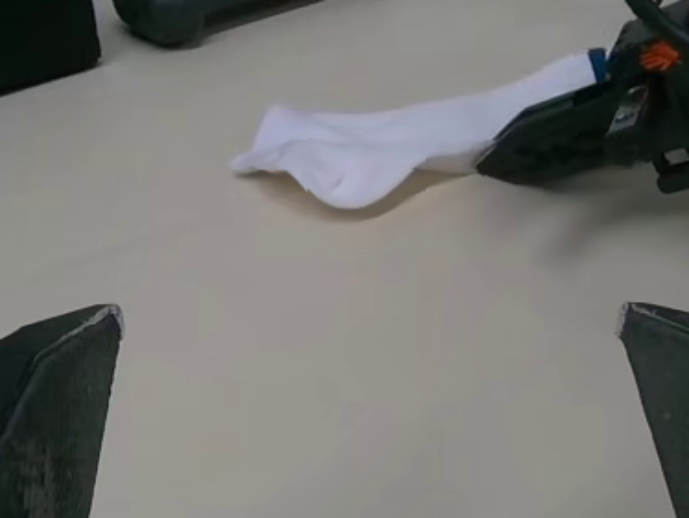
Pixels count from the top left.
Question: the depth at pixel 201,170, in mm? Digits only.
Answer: 367

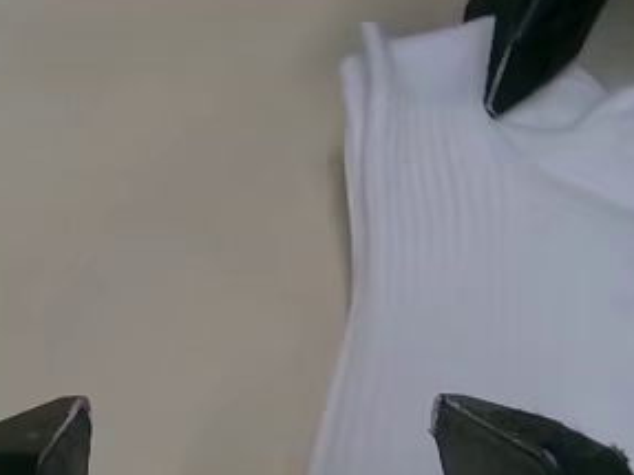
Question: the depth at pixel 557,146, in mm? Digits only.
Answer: 263

